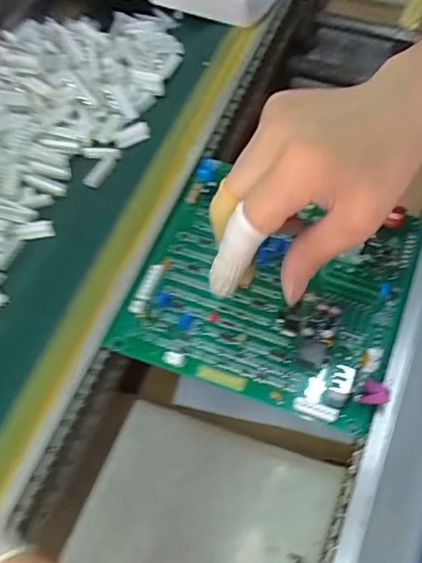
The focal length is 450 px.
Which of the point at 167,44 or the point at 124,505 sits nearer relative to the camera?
the point at 124,505

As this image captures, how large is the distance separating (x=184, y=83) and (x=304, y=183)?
0.285 metres

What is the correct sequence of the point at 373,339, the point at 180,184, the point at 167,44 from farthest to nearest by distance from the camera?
the point at 167,44
the point at 180,184
the point at 373,339

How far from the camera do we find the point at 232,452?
0.365 meters

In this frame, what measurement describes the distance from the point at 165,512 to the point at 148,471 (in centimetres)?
3.7

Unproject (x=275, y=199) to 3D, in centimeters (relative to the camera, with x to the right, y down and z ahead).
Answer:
(3.2, -3.3, 21.3)

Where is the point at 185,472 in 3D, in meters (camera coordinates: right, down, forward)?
(-0.020, 0.166, 0.362)

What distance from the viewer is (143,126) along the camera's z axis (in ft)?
1.323

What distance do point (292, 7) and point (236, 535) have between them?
50.9cm

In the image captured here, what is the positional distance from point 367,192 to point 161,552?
0.299 meters

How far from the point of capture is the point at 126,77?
43.1 cm

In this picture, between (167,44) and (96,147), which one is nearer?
(96,147)

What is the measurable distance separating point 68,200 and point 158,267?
0.102m

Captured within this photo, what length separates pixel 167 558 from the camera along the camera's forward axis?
0.323 meters

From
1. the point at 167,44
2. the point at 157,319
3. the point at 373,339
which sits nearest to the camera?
the point at 373,339

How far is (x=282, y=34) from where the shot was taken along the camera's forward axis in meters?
0.502

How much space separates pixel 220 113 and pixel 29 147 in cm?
15.6

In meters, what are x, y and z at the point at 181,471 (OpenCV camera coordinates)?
(-0.023, 0.165, 0.363)

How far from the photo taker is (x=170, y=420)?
0.382 m

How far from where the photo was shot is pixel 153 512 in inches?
13.64

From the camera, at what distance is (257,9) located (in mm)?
454

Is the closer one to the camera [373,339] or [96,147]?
[373,339]

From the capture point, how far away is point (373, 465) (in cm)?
24.7
